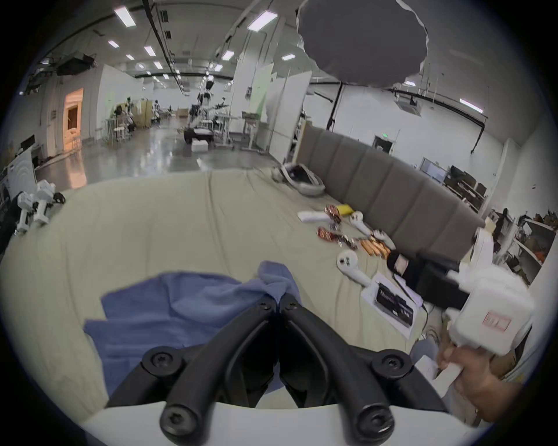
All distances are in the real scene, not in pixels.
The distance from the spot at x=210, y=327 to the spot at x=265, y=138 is 12.8 feet.
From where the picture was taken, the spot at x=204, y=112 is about 9.8 feet away.
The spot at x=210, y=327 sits 0.8 feet from the camera.
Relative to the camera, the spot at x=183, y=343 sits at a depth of 0.7 feet.
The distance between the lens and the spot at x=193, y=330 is 0.8 feet.
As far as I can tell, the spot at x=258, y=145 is 12.8 feet from the camera.
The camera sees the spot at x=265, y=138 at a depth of 11.5 feet.
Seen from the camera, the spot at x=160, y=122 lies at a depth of 14.6 feet.
